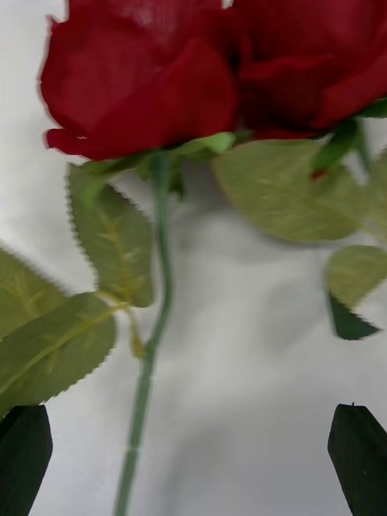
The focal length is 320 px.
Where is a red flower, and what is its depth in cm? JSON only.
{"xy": [106, 79], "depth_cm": 9.9}
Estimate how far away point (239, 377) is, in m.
0.163
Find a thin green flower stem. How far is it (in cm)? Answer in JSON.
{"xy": [160, 164], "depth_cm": 11.6}
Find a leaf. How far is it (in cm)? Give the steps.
Location: (276, 189)
Edges: (225, 191), (362, 191)
Apparent size = 362 − 225 = 137 px
Actual size ≈ 6.0 cm
Depth = focal length × actual size ÷ apparent size = 320 × 6.0 ÷ 137 = 14.0 cm
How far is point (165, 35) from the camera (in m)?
0.093
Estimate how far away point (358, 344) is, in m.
0.167
